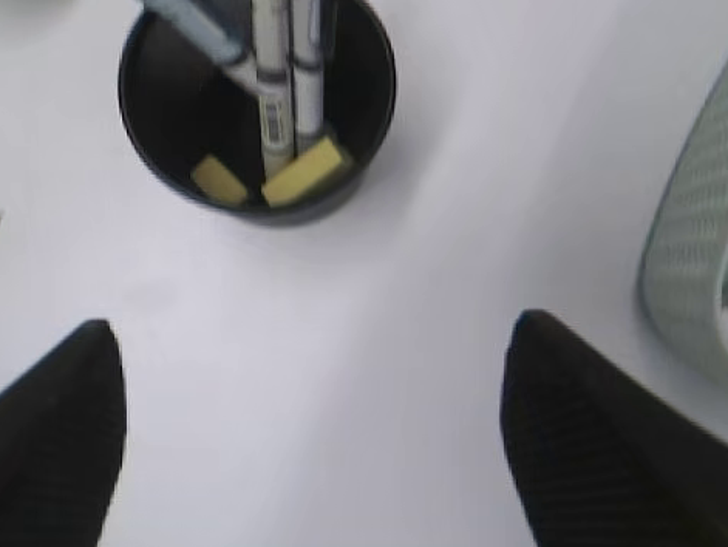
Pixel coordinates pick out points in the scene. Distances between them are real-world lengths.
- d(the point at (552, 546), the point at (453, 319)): 0.20 meters
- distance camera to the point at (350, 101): 0.26 meters
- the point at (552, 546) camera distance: 0.11 meters
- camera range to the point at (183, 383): 0.31 meters
